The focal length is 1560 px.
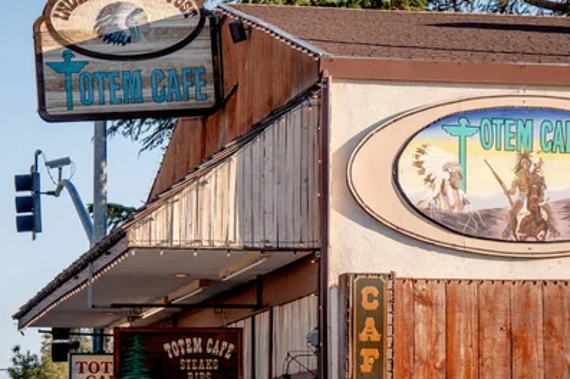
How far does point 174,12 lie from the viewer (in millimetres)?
22181

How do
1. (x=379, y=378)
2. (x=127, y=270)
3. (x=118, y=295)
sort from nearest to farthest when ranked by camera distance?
1. (x=379, y=378)
2. (x=127, y=270)
3. (x=118, y=295)

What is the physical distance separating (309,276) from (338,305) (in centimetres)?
141

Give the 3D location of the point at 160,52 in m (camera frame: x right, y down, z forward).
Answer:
(-1.77, -1.94, 22.05)

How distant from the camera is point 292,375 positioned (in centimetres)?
1866

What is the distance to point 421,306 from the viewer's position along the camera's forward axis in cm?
1651

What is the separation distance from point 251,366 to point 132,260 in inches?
161

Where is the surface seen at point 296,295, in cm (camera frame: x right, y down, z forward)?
(14, 127, 1876)

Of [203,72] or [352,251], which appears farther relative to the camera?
[203,72]

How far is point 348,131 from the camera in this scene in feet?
55.2

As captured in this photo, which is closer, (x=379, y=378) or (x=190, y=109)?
(x=379, y=378)

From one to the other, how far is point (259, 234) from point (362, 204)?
129cm

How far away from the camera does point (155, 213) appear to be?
1688 centimetres

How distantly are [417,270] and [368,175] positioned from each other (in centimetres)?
115

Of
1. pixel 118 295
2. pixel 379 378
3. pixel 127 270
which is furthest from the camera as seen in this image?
pixel 118 295

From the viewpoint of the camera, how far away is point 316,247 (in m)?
16.9

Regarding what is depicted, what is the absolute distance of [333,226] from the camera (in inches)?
657

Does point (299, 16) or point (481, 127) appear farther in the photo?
point (299, 16)

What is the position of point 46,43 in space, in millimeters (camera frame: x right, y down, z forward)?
(-3316, -2028, 21687)

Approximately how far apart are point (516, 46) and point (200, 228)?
16.0 feet

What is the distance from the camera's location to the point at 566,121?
16981 millimetres

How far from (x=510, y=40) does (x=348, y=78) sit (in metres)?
3.94

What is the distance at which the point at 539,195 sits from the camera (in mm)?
16819
